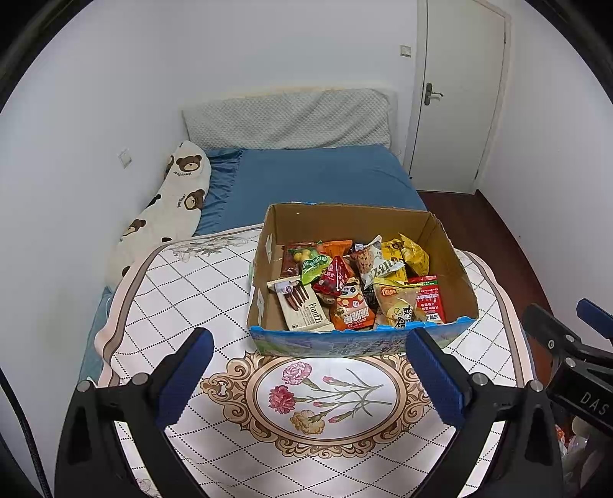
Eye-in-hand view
Does the point at (371, 129) appear deeper in the image than the point at (397, 289)? Answer: yes
Which lies at the greater depth: the point at (353, 323) or the point at (509, 270)? Answer: Between the point at (353, 323) and the point at (509, 270), the more distant from the lens is the point at (509, 270).
How far away does the point at (123, 141) sit from the point where this was shot, in m? Answer: From the viewpoint of this photo, the point at (123, 141) is 0.82 metres away.
how about the point at (347, 283), is it farther than 0.86 metres from the camera Answer: no
Give me the range from the camera to the point at (247, 277). (in m) Answer: The picture puts the point at (247, 277) at a depth of 0.44 metres.
how far between the point at (397, 289) and the point at (347, 283)
(in m) Answer: The 3D distance between the point at (397, 289) and the point at (347, 283) comes to 0.09 metres.
